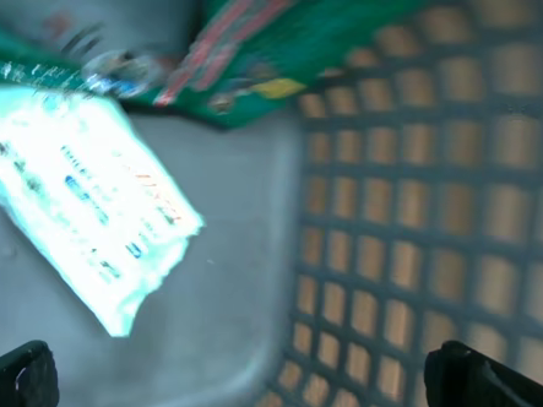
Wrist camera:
If the camera pans right, does the basket seen at (x=468, y=216) leave the frame later or earlier than whatever is at the centre right now?

later

Trimming one side off the image so that the basket seen at (x=468, y=216) stays in, which side goes, the right or left?

left

